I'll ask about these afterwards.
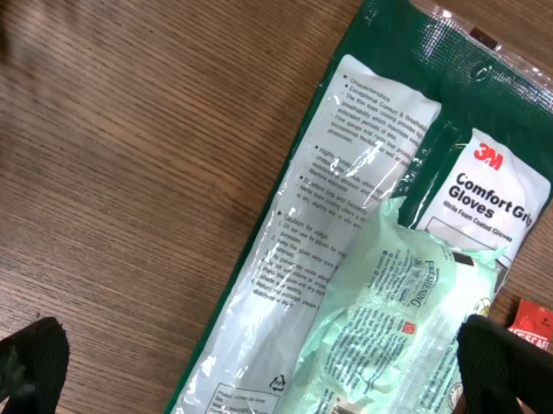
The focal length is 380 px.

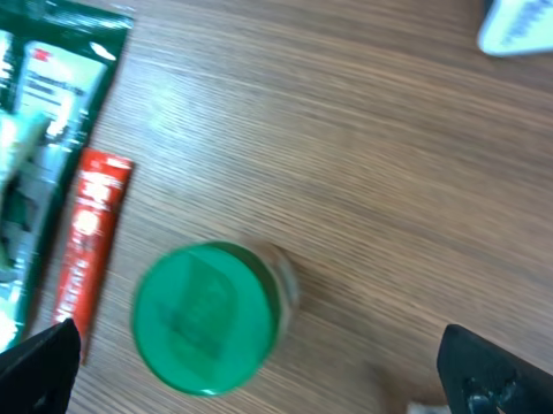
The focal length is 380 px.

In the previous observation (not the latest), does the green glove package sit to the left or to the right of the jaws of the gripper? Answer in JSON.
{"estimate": "right"}
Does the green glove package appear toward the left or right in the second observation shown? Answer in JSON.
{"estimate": "left"}
